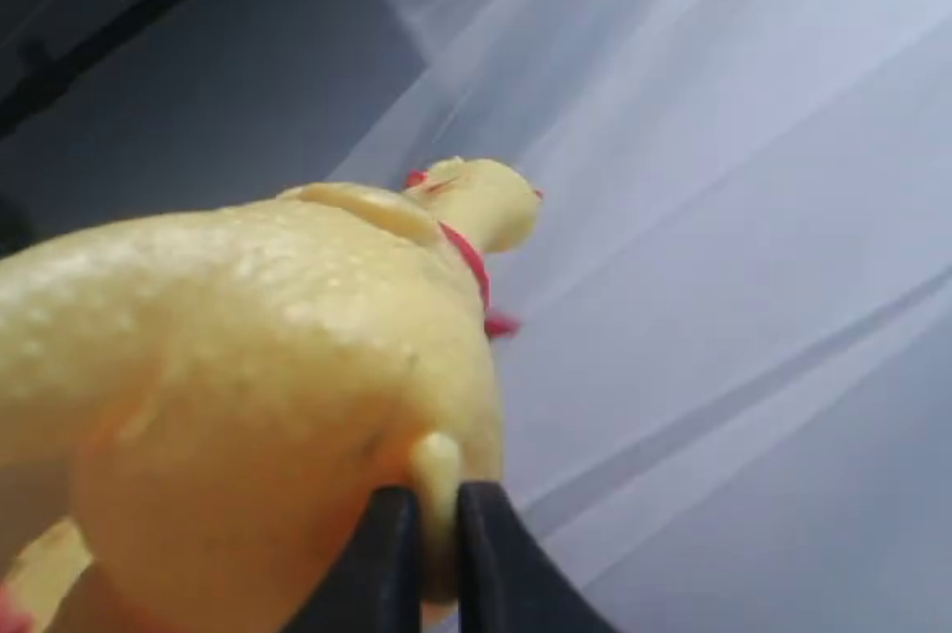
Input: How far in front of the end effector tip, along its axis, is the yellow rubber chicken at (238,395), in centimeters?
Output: 0.7 centimeters.
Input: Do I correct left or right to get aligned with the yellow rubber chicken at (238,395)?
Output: From what I can see, left.
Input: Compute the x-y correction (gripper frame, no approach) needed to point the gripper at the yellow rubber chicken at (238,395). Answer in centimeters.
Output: Go 3.0 centimeters left and 2.3 centimeters up.
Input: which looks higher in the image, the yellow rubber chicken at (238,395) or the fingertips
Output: The yellow rubber chicken at (238,395) is higher in the image.
